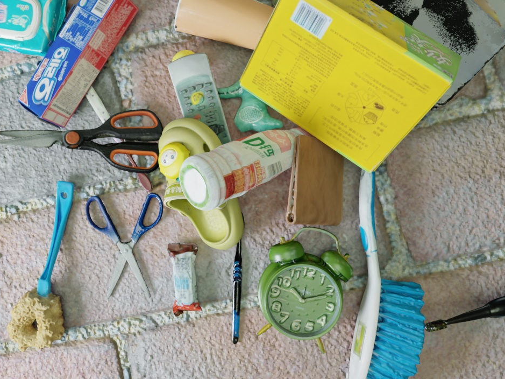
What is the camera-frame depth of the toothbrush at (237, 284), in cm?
69.7
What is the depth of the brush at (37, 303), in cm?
72.1
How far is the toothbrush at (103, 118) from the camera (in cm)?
71.7
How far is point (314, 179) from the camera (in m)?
0.641
